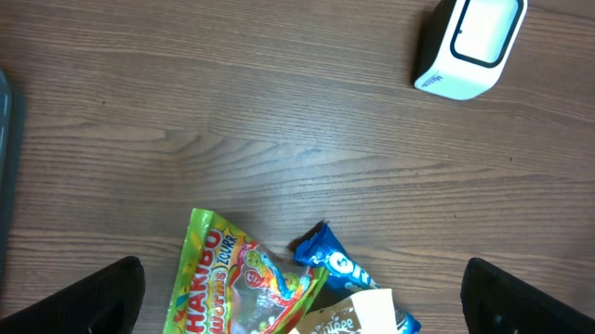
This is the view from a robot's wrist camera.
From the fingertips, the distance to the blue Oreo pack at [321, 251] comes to 10.3 inches.
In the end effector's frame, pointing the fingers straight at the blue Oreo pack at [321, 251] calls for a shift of 1.0 inches to the right and 6.6 inches down.
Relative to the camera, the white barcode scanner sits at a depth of 13.7 inches.
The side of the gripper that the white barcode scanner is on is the right.
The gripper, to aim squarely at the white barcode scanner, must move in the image up.
